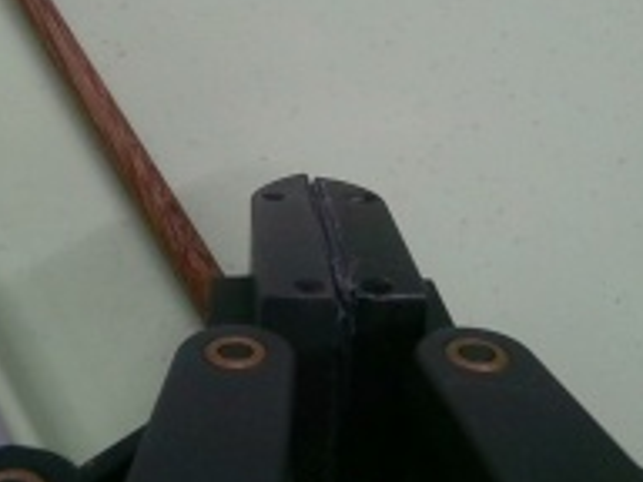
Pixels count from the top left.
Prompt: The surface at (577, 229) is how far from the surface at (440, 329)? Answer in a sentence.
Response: The Euclidean distance from the surface at (440, 329) to the surface at (577, 229) measures 6.9 centimetres.

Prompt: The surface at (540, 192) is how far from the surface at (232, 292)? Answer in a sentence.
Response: The Euclidean distance from the surface at (232, 292) to the surface at (540, 192) measures 7.6 centimetres.

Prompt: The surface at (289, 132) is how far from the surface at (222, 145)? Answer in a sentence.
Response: The Euclidean distance from the surface at (222, 145) to the surface at (289, 132) measures 1.2 centimetres.

